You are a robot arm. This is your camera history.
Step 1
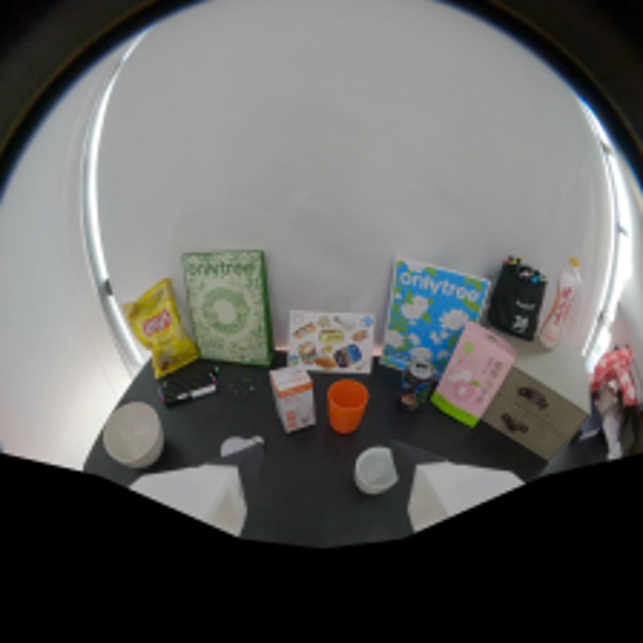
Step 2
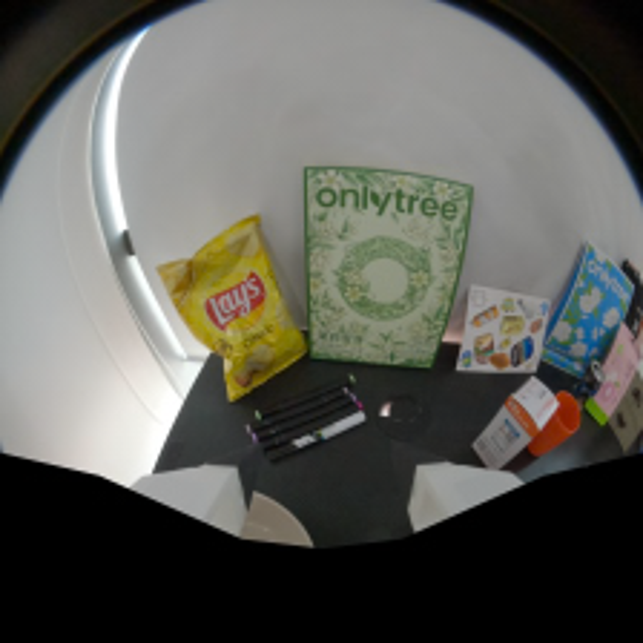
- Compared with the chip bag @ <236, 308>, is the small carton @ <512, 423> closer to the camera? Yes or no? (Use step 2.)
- Yes.
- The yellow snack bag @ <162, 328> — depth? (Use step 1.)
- 54.8 cm.
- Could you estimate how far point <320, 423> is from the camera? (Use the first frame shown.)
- 48.6 cm.
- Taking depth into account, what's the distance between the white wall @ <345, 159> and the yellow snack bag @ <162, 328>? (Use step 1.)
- 57.7 cm.
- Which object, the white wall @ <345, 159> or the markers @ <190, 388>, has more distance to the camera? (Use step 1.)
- The markers.
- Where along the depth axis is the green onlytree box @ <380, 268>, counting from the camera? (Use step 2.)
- 30.6 cm.
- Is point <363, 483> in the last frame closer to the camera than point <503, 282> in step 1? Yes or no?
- Yes.
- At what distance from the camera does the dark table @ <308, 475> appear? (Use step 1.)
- 38.6 cm.
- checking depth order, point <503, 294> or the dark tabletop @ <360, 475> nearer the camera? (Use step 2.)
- The dark tabletop @ <360, 475>.
